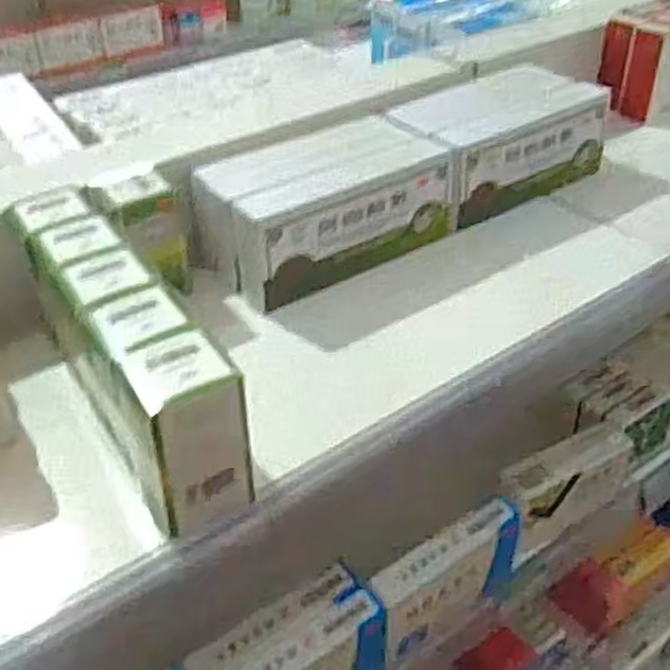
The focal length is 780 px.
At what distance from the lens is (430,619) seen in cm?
61.2

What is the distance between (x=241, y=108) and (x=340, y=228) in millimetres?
185

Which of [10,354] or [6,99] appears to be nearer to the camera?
[10,354]

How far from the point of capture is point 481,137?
623 mm

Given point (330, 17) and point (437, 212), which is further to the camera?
point (330, 17)

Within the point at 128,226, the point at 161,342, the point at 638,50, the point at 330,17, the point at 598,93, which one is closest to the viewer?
the point at 161,342

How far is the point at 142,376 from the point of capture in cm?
38.7

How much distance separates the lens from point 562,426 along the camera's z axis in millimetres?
843

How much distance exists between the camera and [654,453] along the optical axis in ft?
2.501

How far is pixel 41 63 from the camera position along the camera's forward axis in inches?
64.36

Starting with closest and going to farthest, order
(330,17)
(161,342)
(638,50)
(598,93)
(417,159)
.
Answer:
(161,342) < (417,159) < (598,93) < (638,50) < (330,17)

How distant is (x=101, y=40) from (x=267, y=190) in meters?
1.339

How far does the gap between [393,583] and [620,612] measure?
1.669 ft

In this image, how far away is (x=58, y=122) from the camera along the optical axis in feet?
2.142

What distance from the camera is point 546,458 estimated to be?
670mm

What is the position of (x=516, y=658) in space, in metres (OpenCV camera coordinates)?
(0.193, 0.343, 0.862)

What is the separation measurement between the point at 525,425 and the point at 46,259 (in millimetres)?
559

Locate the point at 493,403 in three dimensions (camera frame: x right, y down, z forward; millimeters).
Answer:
(172, 73, 858)

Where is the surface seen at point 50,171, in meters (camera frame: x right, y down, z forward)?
(-0.217, -0.125, 0.581)

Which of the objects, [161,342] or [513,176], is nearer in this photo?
[161,342]

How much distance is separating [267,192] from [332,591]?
291mm

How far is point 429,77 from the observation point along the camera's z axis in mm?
710

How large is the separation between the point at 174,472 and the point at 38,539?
0.164 m
